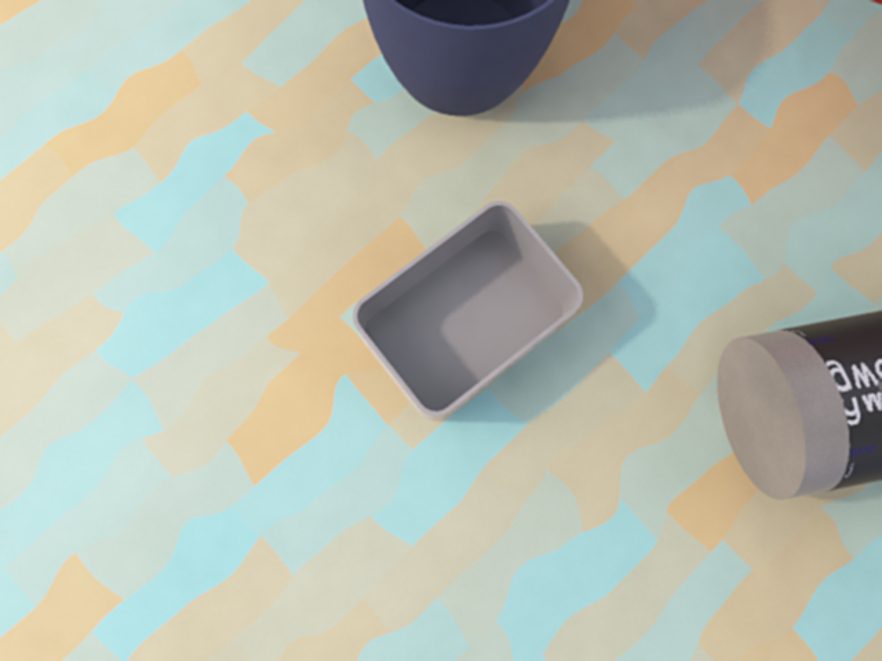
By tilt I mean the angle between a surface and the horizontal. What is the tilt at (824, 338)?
50 deg
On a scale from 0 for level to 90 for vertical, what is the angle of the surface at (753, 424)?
90 deg
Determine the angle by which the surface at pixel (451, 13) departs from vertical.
90 deg
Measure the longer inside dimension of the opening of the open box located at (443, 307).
7.3cm
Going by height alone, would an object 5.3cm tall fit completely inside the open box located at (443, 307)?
no
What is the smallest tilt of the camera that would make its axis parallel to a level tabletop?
79 deg
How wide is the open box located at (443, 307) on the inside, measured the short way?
5.0cm
